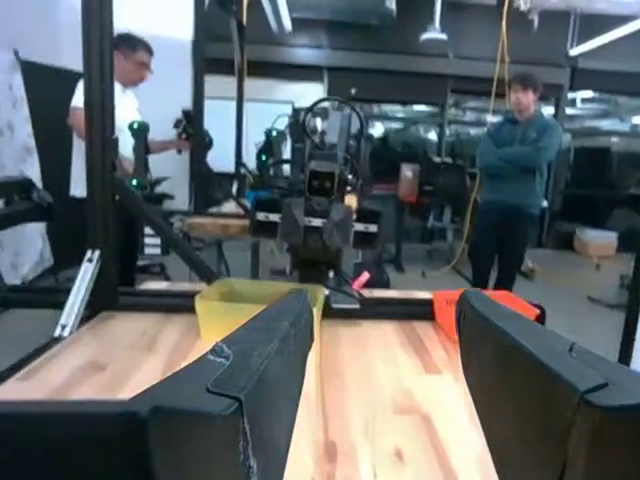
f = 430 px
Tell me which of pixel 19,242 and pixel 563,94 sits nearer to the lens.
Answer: pixel 19,242
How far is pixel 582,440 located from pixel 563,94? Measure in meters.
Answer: 5.1
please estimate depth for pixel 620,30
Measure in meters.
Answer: 4.0
